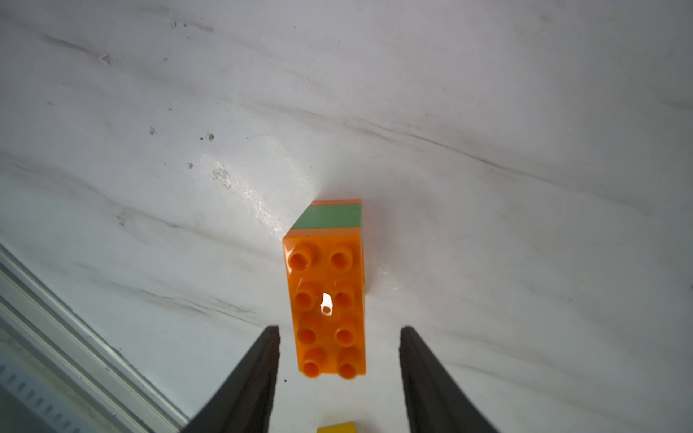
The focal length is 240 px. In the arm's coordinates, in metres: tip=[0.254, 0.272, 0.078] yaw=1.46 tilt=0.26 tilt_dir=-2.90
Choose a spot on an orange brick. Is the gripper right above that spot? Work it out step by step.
Orange brick: pixel (326, 285)
Where the gripper would land: (341, 337)
Offset right in the image ≈ -0.006 m
Offset up in the image ≈ 0.020 m
Image right, in the arm's axes = (cos(yaw), sin(yaw)) = (cos(1.46), sin(1.46)) = (0.111, 0.994)
Image up, in the arm's axes = (-sin(yaw), cos(yaw)) = (-0.994, 0.111)
Move = offset right × image right + offset up × image up = -0.006 × (0.111, 0.994) + 0.020 × (-0.994, 0.111) = (-0.021, -0.004) m
New position = tip + move = (0.254, 0.272) + (-0.021, -0.004) = (0.233, 0.268) m
Length of the move = √((-0.021)² + (-0.004)²) = 0.021 m
Lined up (within 0.02 m)? 0.021 ≥ 0.02, so no
